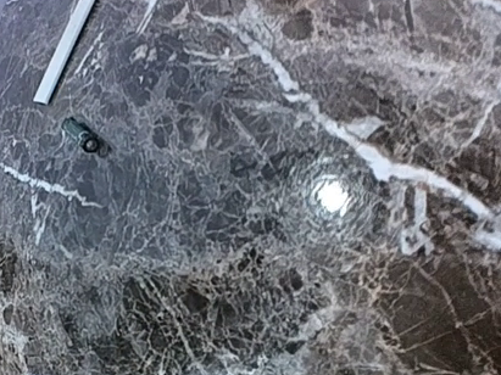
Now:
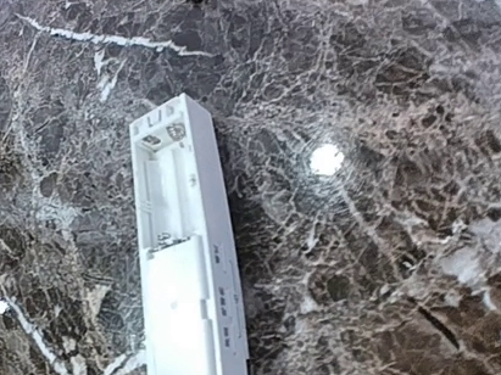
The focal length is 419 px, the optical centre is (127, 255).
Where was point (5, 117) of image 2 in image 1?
out of view
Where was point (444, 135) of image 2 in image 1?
[254, 277]
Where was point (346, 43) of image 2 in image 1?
[188, 192]
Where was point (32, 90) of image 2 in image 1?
out of view
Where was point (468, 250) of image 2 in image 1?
out of view
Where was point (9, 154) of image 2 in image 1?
out of view
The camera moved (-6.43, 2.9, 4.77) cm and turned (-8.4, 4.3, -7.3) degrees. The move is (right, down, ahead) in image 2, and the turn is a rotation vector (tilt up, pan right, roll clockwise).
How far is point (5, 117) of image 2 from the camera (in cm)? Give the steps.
Match in image 1: out of view, so can't triangulate
Depth by eye ≈ 31.0 cm
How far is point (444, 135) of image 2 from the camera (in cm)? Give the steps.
Match in image 1: (254, 277)
Lens distortion: too large to triangulate
Depth by eye ≈ 10.1 cm
